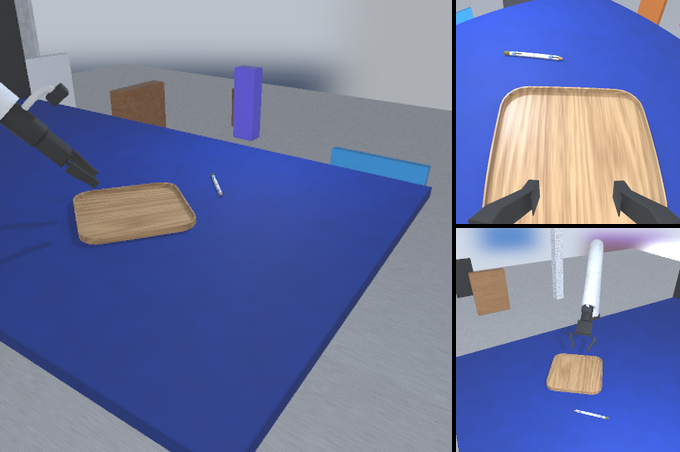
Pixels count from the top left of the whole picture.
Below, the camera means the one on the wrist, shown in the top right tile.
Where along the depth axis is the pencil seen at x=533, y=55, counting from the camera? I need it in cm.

39.1 centimetres

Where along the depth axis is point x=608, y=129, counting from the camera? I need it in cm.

29.5 centimetres

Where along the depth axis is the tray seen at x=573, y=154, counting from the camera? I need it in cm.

26.6 centimetres

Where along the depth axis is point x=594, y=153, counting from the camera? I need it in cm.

26.8 centimetres

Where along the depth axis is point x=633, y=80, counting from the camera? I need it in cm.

37.3 centimetres

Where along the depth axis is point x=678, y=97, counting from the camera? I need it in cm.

35.5 centimetres

